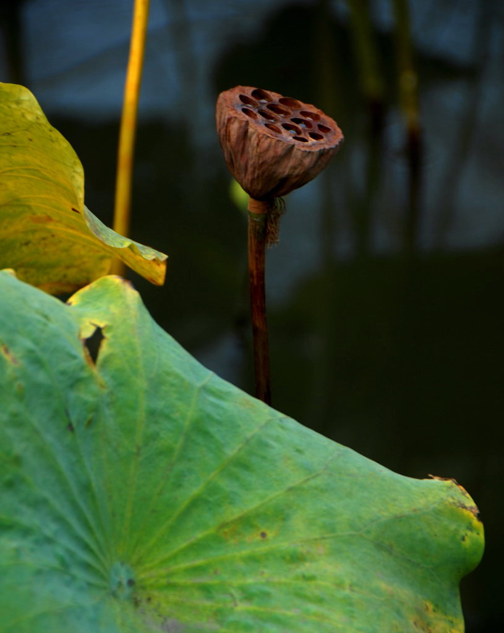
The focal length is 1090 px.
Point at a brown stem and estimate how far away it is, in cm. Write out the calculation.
Position in the image: (260, 294)
Opposite edges: (254, 199), (263, 400)
Size in the image = sqrt((263 - 254)**2 + (400 - 199)**2) = 201 px
Real size ~ 14.5 cm
Depth = focal length * real size / size in the image = 1090 * 14.5 / 201 = 78.6 cm
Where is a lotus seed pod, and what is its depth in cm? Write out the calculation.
Position in the image: (273, 140)
Opposite edges: (216, 115), (327, 162)
Size in the image = sqrt((327 - 216)**2 + (162 - 115)**2) = 121 px
Real size ~ 8.0 cm
Depth = focal length * real size / size in the image = 1090 * 8.0 / 121 = 72.1 cm
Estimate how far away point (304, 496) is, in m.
0.70
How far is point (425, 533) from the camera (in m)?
0.72
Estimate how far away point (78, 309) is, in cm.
71.2
